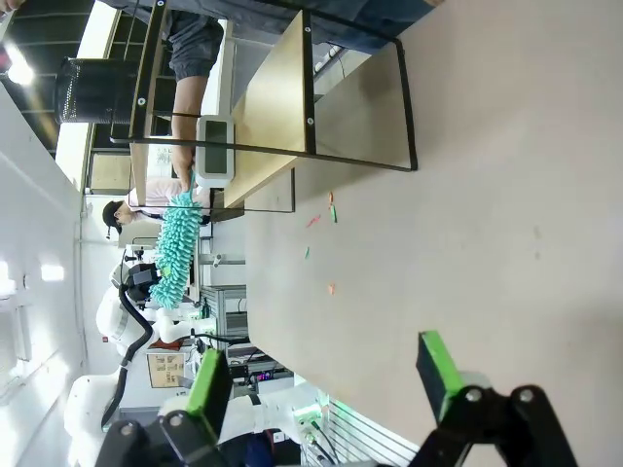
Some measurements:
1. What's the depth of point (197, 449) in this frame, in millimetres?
About 85 millimetres
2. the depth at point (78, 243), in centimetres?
About 511.1 centimetres
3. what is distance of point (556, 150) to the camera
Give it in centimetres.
About 28.9 centimetres
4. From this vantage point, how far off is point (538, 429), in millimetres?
About 72 millimetres
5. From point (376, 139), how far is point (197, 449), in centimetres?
About 62.4 centimetres
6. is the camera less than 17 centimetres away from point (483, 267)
No
